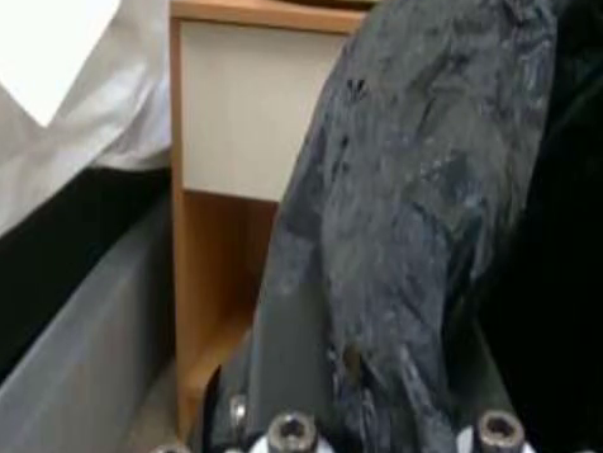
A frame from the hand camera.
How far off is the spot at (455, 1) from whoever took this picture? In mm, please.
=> roughly 140 millimeters
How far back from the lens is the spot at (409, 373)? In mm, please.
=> roughly 97 millimeters
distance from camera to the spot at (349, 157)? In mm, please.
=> roughly 128 millimeters
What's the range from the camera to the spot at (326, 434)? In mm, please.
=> roughly 98 millimeters
